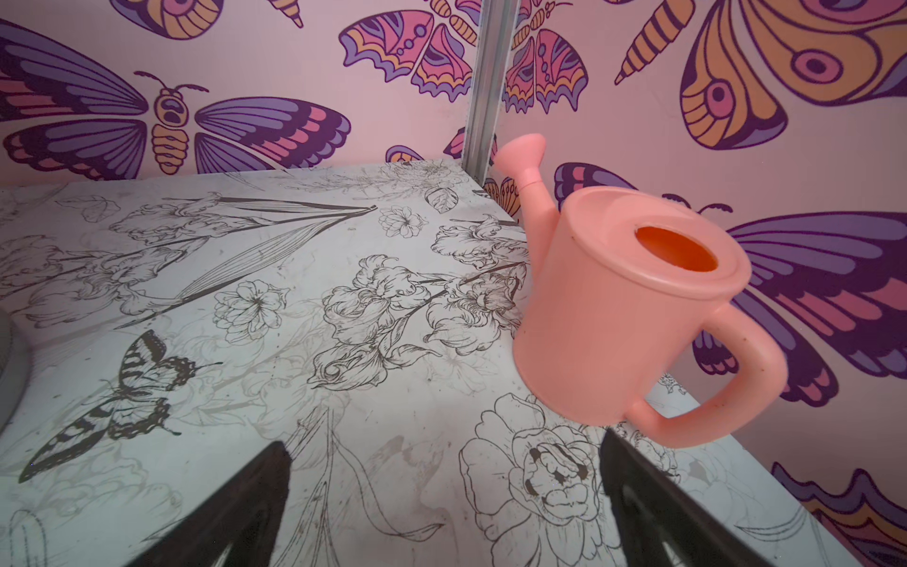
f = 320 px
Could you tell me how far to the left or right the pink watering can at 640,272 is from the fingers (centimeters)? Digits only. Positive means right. 8.8
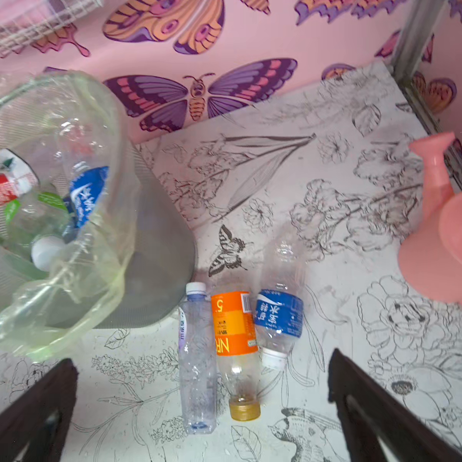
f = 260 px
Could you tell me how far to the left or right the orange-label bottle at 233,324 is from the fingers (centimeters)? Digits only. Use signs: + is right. 4.0
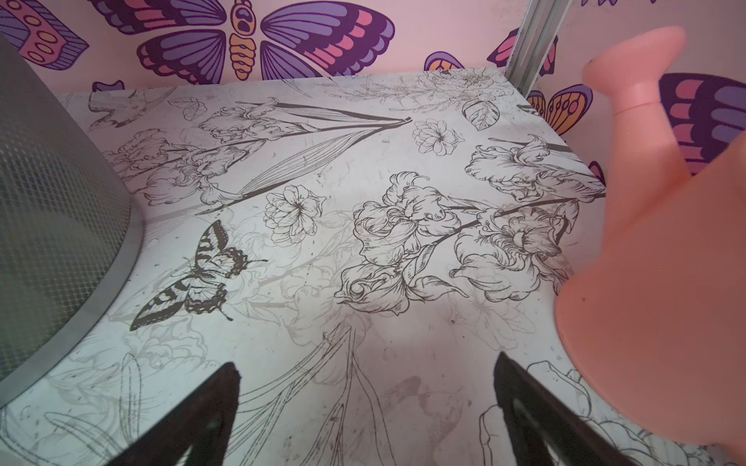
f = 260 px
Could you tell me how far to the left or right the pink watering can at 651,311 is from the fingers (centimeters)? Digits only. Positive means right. 12.6
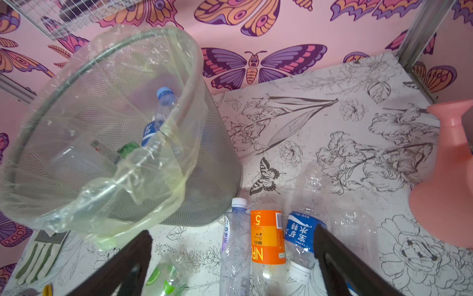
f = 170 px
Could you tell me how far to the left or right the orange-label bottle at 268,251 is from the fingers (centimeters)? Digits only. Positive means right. 5.8
